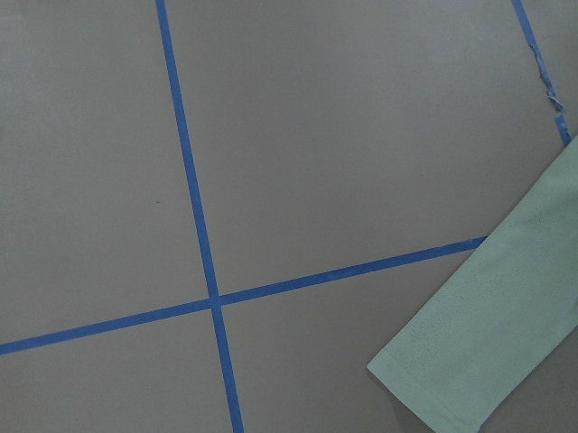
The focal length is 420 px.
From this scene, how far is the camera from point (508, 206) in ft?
1.497

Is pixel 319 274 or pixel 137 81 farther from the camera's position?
pixel 137 81

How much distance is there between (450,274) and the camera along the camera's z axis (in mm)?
440

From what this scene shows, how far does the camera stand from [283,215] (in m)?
0.444

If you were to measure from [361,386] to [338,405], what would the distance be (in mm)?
29

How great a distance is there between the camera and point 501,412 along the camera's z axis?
1.365 ft

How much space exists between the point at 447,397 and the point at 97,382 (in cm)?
34.2

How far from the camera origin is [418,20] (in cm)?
49.4

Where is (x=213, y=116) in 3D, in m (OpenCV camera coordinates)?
(-0.083, -0.112, 0.461)

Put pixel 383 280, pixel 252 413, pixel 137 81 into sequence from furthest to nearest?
pixel 137 81, pixel 383 280, pixel 252 413

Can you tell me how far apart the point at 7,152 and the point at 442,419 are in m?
0.523

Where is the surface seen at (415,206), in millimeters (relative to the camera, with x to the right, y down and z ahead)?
(136, -14, 452)

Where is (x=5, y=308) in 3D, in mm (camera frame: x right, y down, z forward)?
(-281, 89, 415)

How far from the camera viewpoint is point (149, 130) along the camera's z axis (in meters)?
0.455

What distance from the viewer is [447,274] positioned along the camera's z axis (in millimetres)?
440

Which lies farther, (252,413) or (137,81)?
(137,81)

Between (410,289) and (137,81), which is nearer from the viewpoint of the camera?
(410,289)

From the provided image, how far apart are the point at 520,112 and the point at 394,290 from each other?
253 millimetres

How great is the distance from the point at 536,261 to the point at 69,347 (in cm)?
48.4

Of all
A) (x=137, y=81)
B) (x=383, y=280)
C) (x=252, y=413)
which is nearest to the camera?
(x=252, y=413)

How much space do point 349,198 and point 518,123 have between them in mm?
216

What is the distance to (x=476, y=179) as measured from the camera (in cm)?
46.0

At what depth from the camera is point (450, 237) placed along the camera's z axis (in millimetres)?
447
